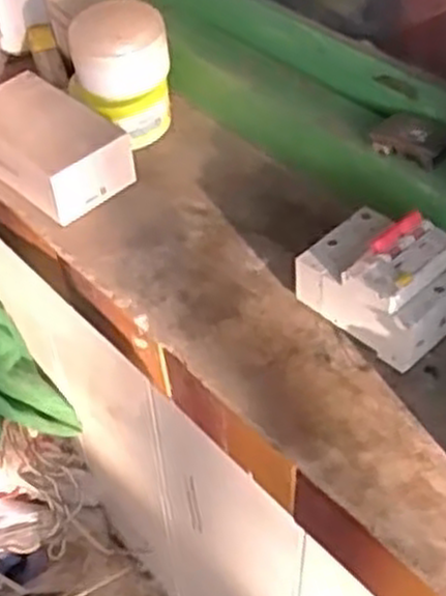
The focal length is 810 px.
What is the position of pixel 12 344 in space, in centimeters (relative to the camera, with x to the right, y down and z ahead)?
(-31.2, 6.9, 119.3)

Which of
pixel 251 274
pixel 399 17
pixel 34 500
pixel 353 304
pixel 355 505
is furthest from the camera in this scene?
pixel 34 500

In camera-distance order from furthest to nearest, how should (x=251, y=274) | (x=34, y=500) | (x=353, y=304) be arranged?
(x=34, y=500) > (x=251, y=274) > (x=353, y=304)

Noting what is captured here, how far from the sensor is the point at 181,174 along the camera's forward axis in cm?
78.8

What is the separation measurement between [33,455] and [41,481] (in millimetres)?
47

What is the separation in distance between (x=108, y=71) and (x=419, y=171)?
298 millimetres

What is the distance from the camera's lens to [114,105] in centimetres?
77.9

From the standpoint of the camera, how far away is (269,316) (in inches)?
25.84

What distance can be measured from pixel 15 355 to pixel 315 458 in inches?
28.31

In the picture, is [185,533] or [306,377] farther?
[185,533]

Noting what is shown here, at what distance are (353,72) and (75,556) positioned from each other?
0.970 meters

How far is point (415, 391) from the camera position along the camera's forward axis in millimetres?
604

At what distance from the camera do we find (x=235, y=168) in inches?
30.57

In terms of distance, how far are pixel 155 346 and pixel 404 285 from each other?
0.656ft

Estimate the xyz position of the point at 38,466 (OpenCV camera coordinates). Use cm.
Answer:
(-30.3, 27.8, 131.4)

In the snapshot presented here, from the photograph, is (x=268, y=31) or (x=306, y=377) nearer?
(x=306, y=377)

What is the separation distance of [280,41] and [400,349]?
339mm

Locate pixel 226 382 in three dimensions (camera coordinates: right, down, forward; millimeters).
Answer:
(2, 63, 604)

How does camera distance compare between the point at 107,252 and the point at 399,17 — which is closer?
the point at 107,252

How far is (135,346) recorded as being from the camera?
67.3cm

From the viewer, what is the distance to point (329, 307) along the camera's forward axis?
62.6 cm

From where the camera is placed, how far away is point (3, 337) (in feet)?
3.832

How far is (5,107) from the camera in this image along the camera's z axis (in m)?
0.795
